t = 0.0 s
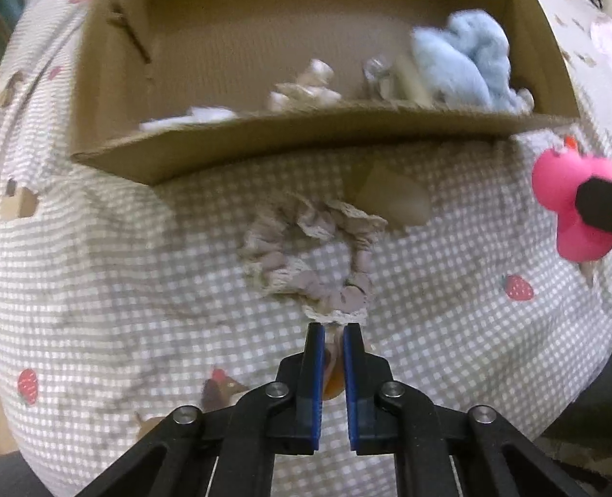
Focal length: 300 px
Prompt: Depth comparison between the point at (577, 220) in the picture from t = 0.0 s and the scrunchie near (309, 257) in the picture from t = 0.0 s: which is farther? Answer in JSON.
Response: {"estimate": "scrunchie near (309, 257) in the picture from t = 0.0 s"}

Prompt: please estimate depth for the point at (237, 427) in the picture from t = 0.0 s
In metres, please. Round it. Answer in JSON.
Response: {"estimate_m": 0.06}

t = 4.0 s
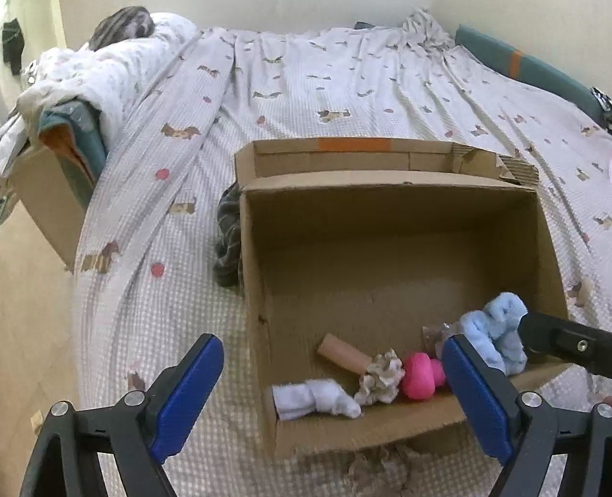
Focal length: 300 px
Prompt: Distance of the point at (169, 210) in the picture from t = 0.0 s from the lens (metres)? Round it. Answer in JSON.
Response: {"estimate_m": 0.15}

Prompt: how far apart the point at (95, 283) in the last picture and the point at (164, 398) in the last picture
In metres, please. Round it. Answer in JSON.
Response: {"estimate_m": 0.35}

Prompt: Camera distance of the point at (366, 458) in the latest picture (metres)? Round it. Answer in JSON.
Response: {"estimate_m": 0.20}

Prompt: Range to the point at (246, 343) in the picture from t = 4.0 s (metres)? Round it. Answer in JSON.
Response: {"estimate_m": 0.28}

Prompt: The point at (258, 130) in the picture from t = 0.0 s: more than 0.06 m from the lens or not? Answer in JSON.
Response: {"estimate": true}

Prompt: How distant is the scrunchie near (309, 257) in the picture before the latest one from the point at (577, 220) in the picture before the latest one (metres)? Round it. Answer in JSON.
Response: {"estimate_m": 0.13}

